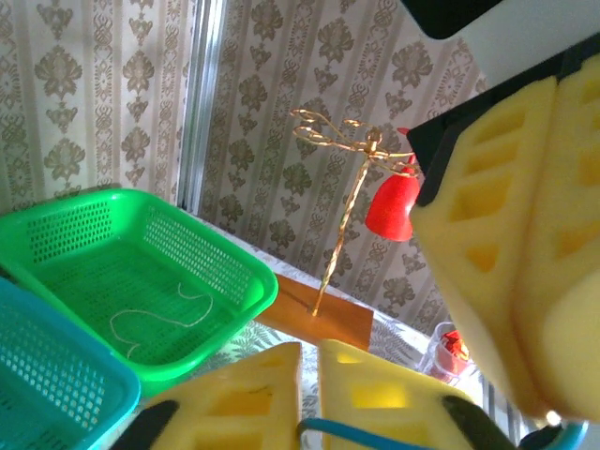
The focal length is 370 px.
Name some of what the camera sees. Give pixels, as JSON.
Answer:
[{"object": "pale cable", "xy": [158, 317]}, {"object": "thin blue cable", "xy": [374, 439]}]

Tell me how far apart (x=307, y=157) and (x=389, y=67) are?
0.744 ft

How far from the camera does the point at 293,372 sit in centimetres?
7.5

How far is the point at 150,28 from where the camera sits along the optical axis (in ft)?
2.03

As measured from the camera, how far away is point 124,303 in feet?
1.84

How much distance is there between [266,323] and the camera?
23.98 inches

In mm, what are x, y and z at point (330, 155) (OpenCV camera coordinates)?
(53, -138, 716)

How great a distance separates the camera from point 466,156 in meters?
0.08

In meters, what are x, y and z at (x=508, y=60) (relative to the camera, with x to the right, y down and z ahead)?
(0.064, -0.052, 0.113)

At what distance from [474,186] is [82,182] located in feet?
2.30

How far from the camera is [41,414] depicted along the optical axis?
1.311 feet

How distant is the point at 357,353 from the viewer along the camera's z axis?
0.274ft

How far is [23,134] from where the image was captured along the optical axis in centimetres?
51.1

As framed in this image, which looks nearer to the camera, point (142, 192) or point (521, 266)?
point (521, 266)

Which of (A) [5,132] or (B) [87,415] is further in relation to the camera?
(A) [5,132]

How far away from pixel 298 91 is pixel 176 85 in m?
0.25

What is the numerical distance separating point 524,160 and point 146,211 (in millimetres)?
692

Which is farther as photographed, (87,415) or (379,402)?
(87,415)
